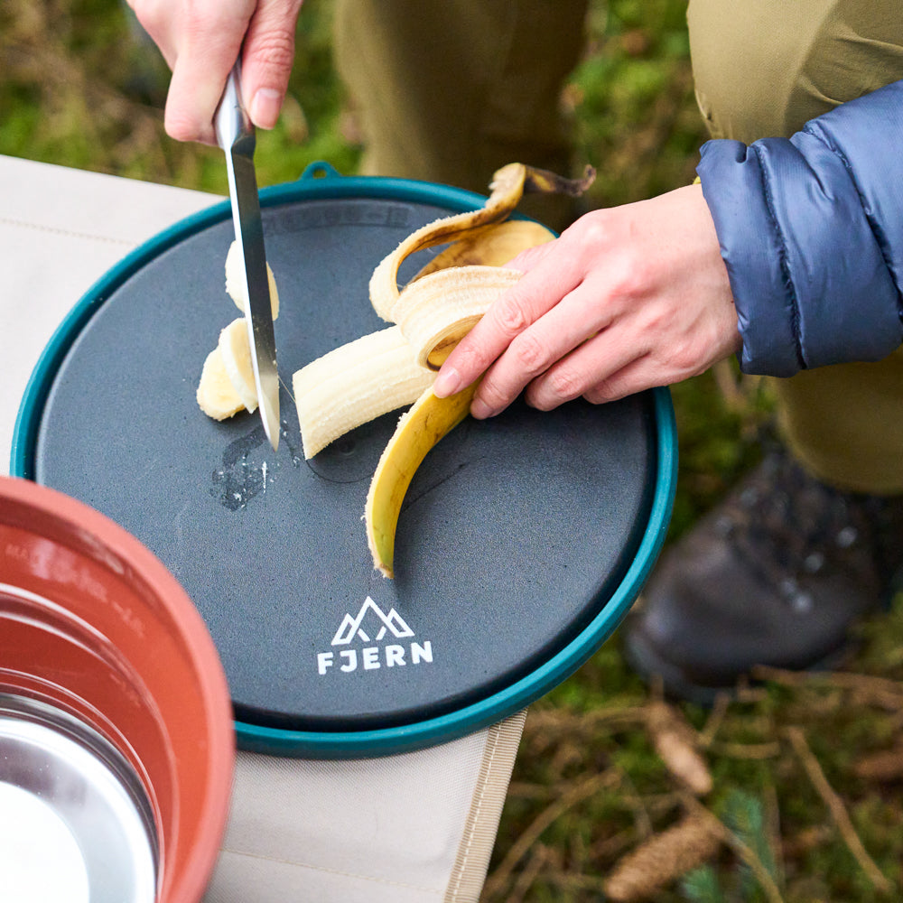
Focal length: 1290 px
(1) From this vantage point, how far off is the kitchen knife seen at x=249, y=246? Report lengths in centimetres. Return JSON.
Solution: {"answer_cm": 47.2}
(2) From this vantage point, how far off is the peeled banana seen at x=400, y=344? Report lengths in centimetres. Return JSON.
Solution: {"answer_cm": 48.4}
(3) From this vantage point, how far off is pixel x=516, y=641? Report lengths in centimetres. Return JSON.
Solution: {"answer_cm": 46.1}
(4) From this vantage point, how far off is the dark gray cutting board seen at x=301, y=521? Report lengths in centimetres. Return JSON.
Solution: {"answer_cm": 47.9}
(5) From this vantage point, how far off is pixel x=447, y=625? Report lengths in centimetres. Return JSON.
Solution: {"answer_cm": 46.5}
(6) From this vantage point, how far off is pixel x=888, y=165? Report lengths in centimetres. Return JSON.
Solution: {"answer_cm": 45.1}
